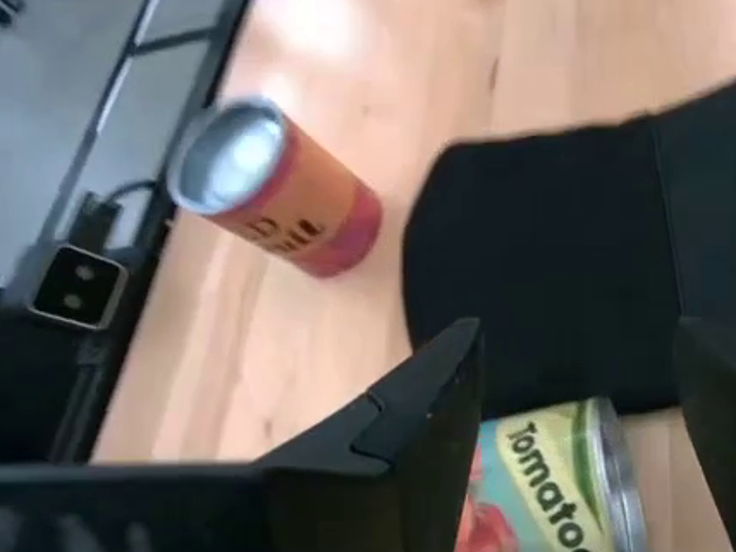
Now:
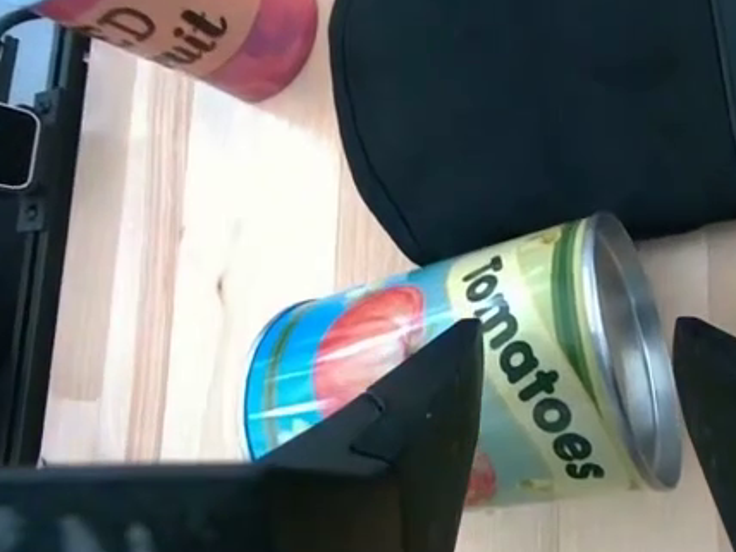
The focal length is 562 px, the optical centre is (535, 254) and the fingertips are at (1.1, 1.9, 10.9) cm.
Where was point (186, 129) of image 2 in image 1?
[255, 291]
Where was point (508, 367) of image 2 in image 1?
[542, 500]
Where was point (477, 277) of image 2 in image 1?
[519, 437]
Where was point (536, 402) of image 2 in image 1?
[561, 525]
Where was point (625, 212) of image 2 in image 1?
[613, 396]
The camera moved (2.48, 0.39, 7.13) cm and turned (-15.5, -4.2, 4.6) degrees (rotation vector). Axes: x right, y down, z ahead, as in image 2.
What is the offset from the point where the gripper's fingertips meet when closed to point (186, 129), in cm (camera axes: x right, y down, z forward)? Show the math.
In image 1: (255, 291)
Lens distortion: small
With the camera's turn undone = (255, 291) rotated by (15.5, 4.2, -4.6) degrees = (299, 159)
Disparity in x = 299 − 186 = 113 px
Pixels from centre = 299 − 535 = -236 px
Depth = (focal length × move right − pixels from centre × move ahead) ÷ disparity = (562 × 2.48 − (-236) × 7.13) ÷ 113 = (1393.76 − (-1682.68)) ÷ 113 = 3076.44 ÷ 113 = 27.2 cm
Right of the camera ≈ -17.1 cm
Down from the camera ≈ -6.1 cm
From the fingertips = (right, down, depth) − fingertips = (-17.1, -6.1, 27.2) − (1.1, 1.9, 10.9) = (-18.2, -8.0, 16.3) cm
Between the fingers? no
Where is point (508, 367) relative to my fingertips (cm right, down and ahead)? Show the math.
In image 1: (542, 500)
Lens distortion: small
With the camera's turn undone = (542, 500) rotated by (15.5, 4.2, -4.6) degrees = (594, 332)
Disparity in x = 594 − 508 = 86 px
Pixels from centre = 594 − 535 = 59 px
Depth = (focal length × move right − pixels from centre × move ahead) ÷ disparity = (562 × 2.48 − 59 × 7.13) ÷ 86 = (1393.76 − 420.67) ÷ 86 = 973.09 ÷ 86 = 11.3 cm
Right of the camera = (x − centre x) × depth ÷ focal length = (508 − 535) × 11.3 ÷ 562 = -0.5 cm
Down from the camera = (y − centre y) × depth ÷ focal length = (367 − 254) × 11.3 ÷ 562 = 2.3 cm
From the fingertips = (right, down, depth) − fingertips = (-0.5, 2.3, 11.3) − (1.1, 1.9, 10.9) = (-1.6, 0.4, 0.4) cm
Between the fingers? yes
